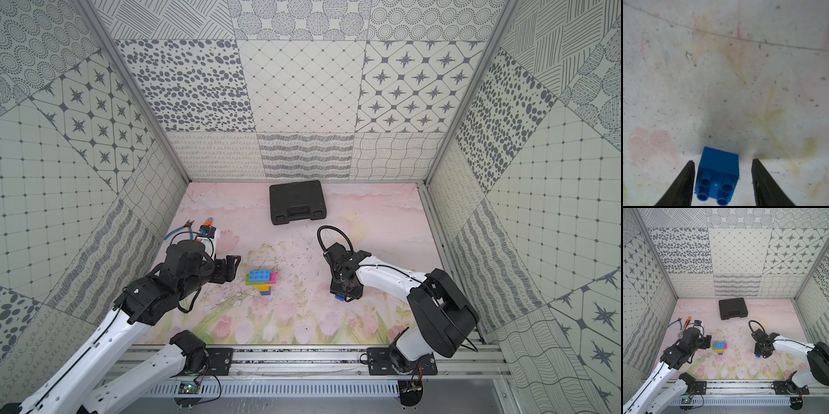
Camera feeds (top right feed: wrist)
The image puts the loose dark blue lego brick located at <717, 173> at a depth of nine centimetres.
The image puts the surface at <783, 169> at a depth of eleven centimetres.
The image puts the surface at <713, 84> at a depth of eight centimetres.
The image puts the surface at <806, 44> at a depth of seven centimetres.
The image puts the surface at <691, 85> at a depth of eight centimetres.
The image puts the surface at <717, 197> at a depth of nine centimetres.
